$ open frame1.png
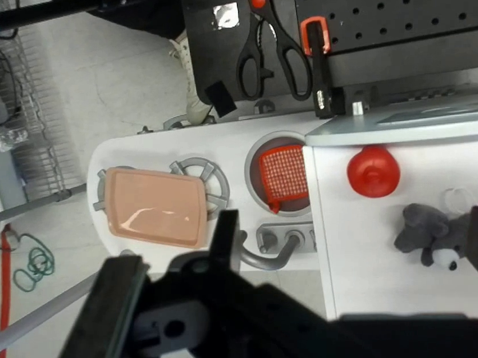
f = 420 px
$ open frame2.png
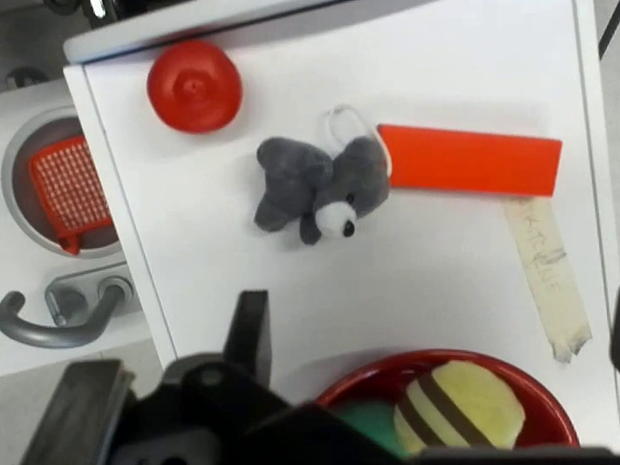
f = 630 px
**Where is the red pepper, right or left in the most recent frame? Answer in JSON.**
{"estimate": "left"}

